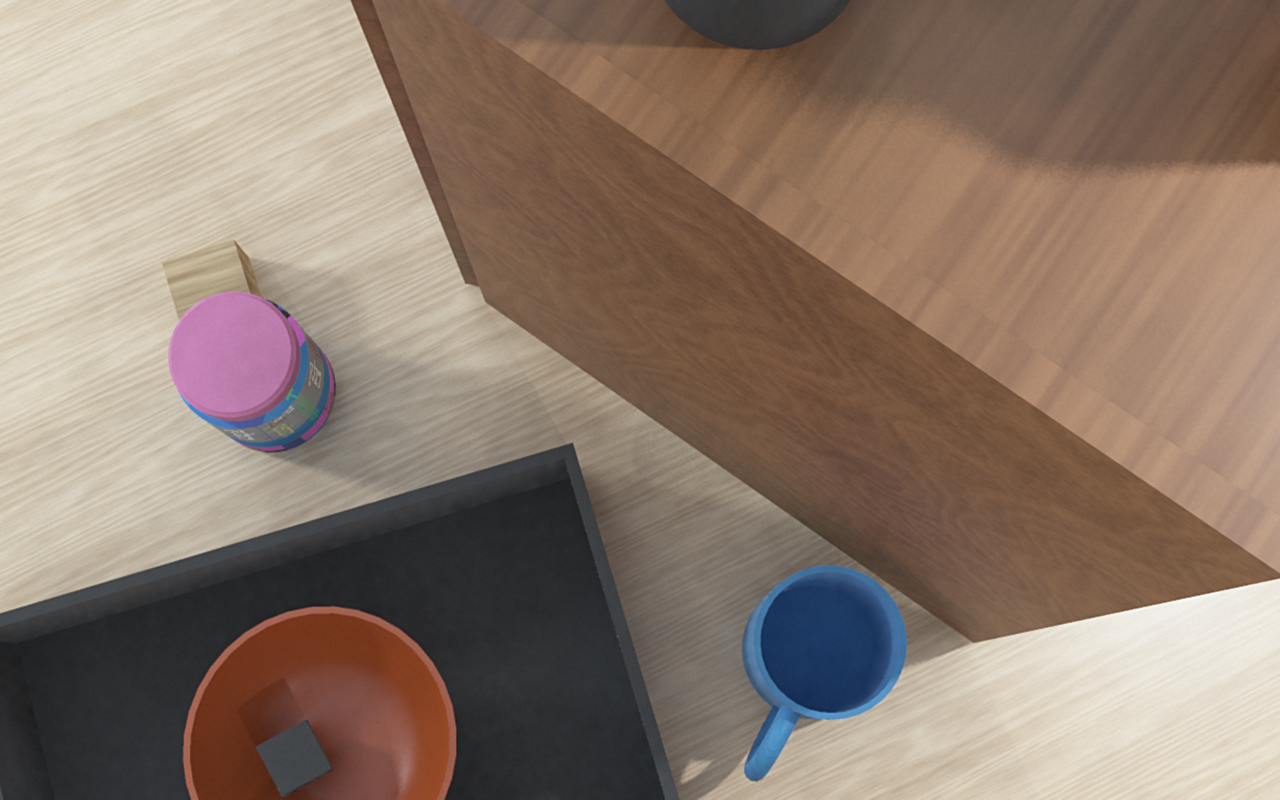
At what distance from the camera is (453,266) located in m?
0.95

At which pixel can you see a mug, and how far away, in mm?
[819, 653], 909 mm

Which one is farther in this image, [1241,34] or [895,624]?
[895,624]

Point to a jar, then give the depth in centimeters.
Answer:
(251, 371), 83.2 centimeters

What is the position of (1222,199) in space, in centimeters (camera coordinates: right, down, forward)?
(15.7, -5.4, 49.0)

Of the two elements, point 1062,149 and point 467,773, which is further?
point 467,773

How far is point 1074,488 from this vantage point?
1.731ft

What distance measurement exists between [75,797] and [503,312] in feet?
1.05

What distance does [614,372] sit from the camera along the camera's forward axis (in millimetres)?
878

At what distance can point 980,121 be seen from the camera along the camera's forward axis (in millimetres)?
494

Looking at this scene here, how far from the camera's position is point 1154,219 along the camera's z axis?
0.49 metres

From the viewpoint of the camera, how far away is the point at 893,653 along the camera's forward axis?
83.8 centimetres

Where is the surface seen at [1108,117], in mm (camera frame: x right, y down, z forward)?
(127, -77, 494)

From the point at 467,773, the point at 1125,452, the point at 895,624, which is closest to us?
the point at 1125,452

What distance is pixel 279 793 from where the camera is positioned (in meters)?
0.86

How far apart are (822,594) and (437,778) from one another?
0.21 meters

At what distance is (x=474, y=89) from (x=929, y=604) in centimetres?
43.1

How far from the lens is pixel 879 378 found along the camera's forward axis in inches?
22.01

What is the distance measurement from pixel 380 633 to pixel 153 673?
0.451 ft
